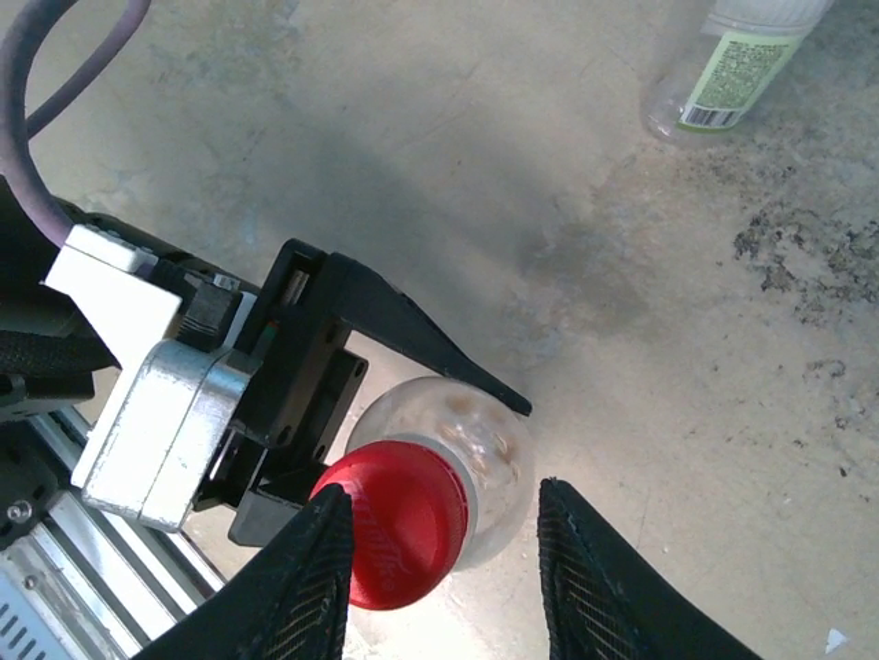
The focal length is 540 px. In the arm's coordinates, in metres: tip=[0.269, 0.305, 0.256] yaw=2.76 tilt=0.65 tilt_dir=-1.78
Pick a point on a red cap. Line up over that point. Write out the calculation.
Red cap: pixel (400, 531)
Spot straight below the gripper: (454, 502)
Offset right in the picture ≈ -0.010 m
Offset up in the picture ≈ -0.005 m
Picture right, in the arm's axes = (cos(yaw), sin(yaw)) = (cos(2.76), sin(2.76)) = (-0.928, 0.372)
Picture up, in the arm's axes = (-sin(yaw), cos(yaw)) = (-0.372, -0.928)
Move = offset right · picture right + offset up · picture up = -0.010 · (-0.928, 0.372) + (-0.005) · (-0.372, -0.928) = (0.011, 0.001) m
Target = tip + move = (0.269, 0.305) + (0.011, 0.001) = (0.280, 0.306) m
Length of the move = √(0.011² + 0.001²) = 0.011 m
Already lined up (within 0.02 m)? 0.011 < 0.02, so yes
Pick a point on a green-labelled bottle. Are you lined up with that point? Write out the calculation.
Green-labelled bottle: pixel (736, 68)
Spot straight below the gripper: (454, 502)
Offset right in the picture ≈ 0.120 m
Offset up in the picture ≈ 0.177 m
Picture right, in the arm's axes = (cos(yaw), sin(yaw)) = (cos(2.76), sin(2.76)) = (-0.928, 0.372)
Picture up, in the arm's axes = (-sin(yaw), cos(yaw)) = (-0.372, -0.928)
Move = offset right · picture right + offset up · picture up = 0.120 · (-0.928, 0.372) + 0.177 · (-0.372, -0.928) = (-0.177, -0.120) m
Target = tip + move = (0.269, 0.305) + (-0.177, -0.120) = (0.092, 0.185) m
Length of the move = √((-0.177)² + (-0.120)²) = 0.214 m
Lined up (within 0.02 m)? 0.214 ≥ 0.02, so no
